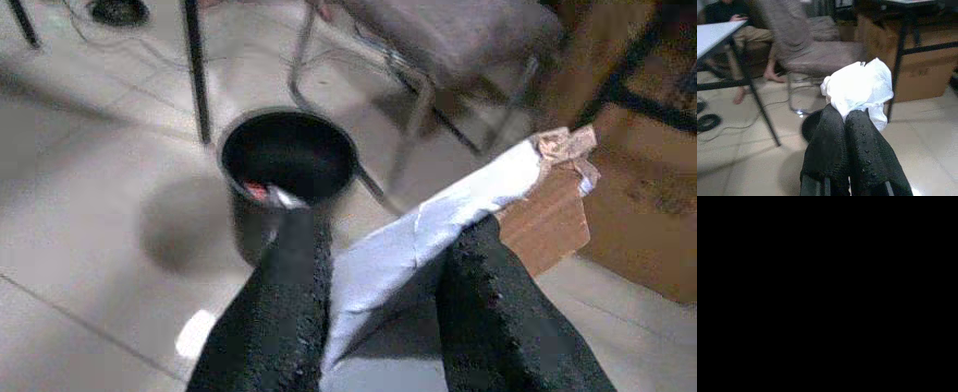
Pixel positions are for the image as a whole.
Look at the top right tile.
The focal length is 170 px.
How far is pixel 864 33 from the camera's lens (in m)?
1.233

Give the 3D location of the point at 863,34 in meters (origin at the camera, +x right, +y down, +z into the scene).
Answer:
(0.270, -0.492, 1.255)

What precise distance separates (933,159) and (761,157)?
0.915 metres

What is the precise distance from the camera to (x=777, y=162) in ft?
2.915

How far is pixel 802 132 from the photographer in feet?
2.558

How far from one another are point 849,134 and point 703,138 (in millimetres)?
1304

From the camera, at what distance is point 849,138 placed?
0.065m

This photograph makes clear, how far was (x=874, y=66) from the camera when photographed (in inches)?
4.32

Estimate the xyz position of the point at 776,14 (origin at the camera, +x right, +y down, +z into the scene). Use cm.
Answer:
(-27.4, -44.9, 87.0)

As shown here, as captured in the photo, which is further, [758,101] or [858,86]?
[758,101]

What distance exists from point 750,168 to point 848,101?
973 mm

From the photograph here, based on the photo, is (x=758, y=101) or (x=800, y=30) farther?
(x=800, y=30)

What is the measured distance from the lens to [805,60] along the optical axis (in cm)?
92.9

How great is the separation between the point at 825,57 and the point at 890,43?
0.359 m

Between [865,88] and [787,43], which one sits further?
[787,43]

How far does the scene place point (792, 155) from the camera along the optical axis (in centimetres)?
91.3

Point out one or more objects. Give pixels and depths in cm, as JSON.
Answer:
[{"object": "white wad", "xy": [860, 90], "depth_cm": 9.5}]

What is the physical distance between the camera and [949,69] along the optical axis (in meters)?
1.013
